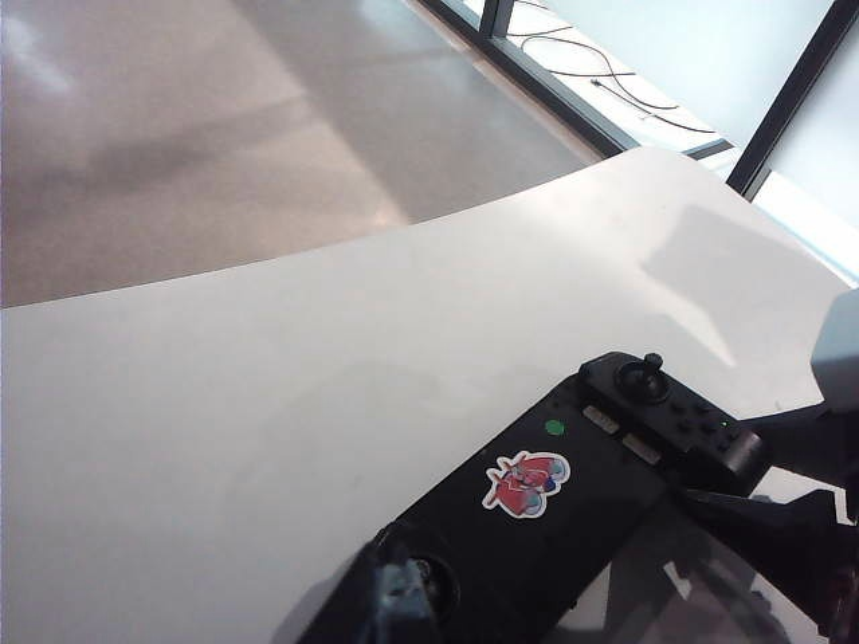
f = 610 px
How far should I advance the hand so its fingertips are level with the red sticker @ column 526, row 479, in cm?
16.2 cm
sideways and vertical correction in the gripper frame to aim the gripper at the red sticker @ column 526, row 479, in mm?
50 mm to the right, 134 mm down
